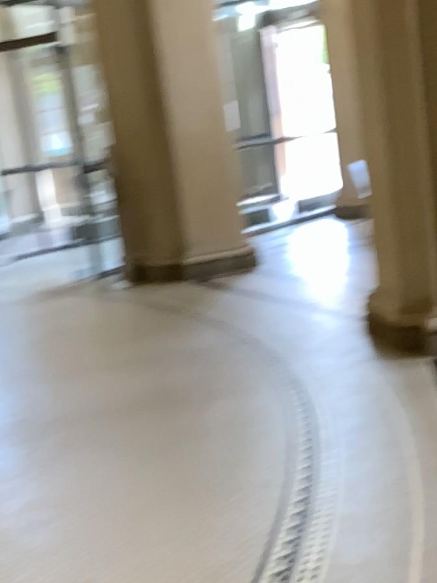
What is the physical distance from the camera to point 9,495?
4.46m

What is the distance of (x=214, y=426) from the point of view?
4971mm

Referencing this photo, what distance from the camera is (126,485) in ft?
14.4

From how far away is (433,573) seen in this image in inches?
123

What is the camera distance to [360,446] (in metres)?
4.42
